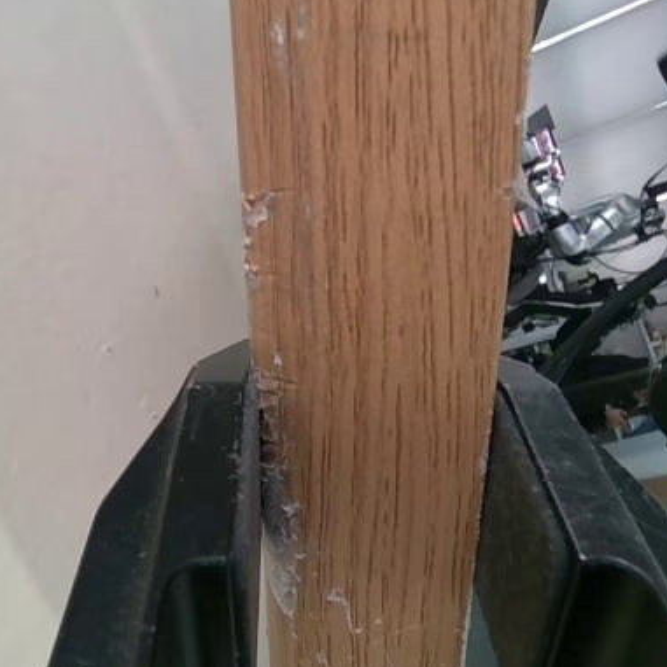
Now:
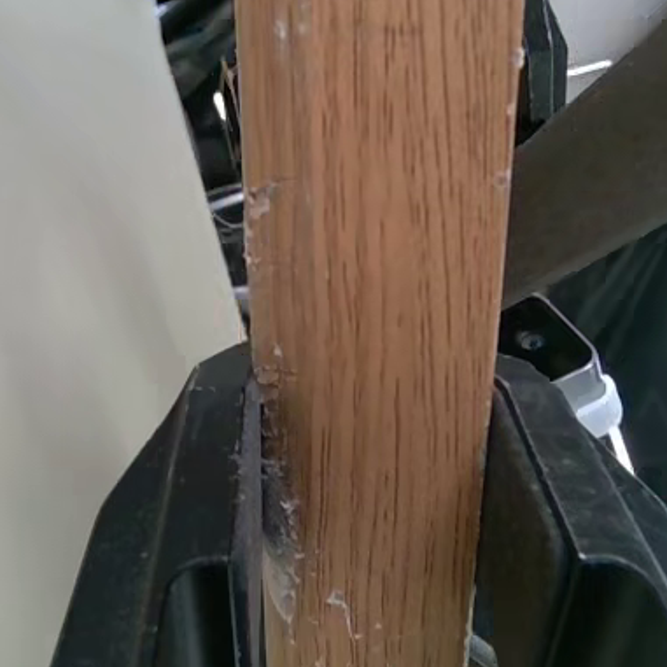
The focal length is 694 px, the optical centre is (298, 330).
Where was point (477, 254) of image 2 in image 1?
moved
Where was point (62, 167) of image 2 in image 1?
hidden
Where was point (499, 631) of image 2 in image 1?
on the gripper
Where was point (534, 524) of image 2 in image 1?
on the gripper
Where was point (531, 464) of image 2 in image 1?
on the gripper
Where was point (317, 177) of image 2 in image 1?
moved
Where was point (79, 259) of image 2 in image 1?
hidden
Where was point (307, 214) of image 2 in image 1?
moved
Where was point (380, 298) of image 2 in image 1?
moved
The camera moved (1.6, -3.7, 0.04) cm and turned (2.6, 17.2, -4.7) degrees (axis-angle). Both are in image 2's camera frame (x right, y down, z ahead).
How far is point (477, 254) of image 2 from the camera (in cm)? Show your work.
In image 1: it moved, so can't triangulate
Depth: about 7.2 cm
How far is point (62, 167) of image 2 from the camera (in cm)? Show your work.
In image 1: hidden, so can't triangulate
Depth: about 30.9 cm
